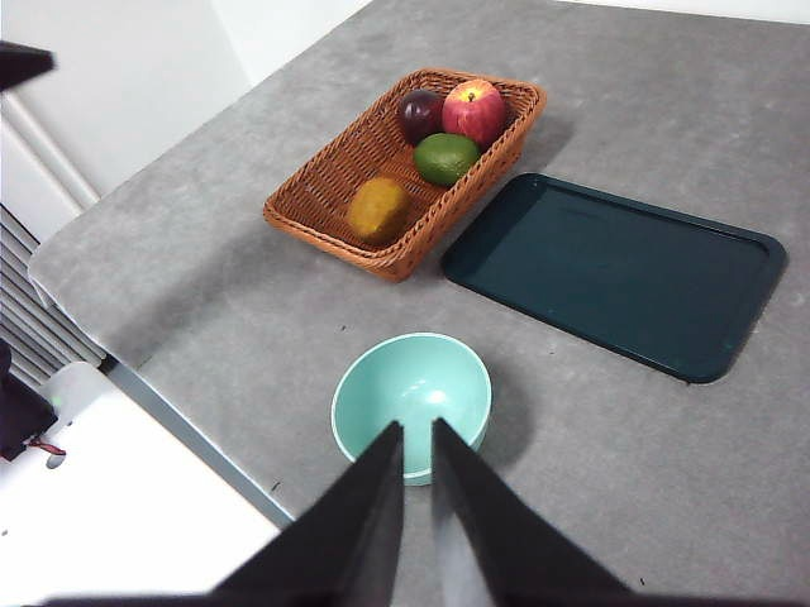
The teal bowl @ x=418, y=378 is offset from the basket @ x=308, y=208, in the camera's directions, by 0.121 m right, 0.166 m down and 0.171 m back.
The dark purple fruit @ x=420, y=106 is placed, relative to the dark tray @ x=660, y=285, to the left in this shot.
Looking at the image, the basket @ x=308, y=208 is positioned relative to the dark purple fruit @ x=420, y=106 in this vertical direction: down.
Vertical direction in the photo, the dark tray @ x=660, y=285 to the teal bowl @ x=418, y=378: down.
